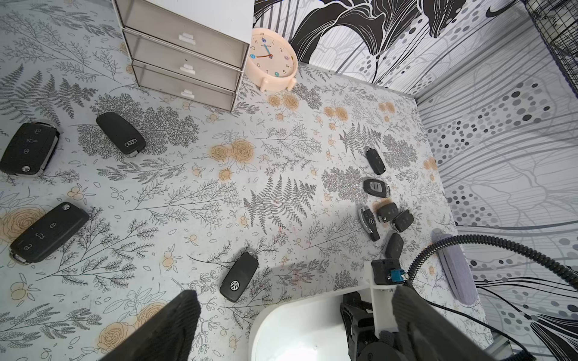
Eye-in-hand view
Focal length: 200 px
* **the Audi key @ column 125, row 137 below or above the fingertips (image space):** above
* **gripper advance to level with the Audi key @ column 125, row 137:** 22.2 cm
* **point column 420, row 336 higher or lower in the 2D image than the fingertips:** lower
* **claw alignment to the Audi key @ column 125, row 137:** 23.8 cm left and 1.1 cm up
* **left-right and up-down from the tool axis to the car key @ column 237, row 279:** 8.1 cm left and 16.9 cm down
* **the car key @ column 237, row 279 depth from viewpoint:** 30.2 cm
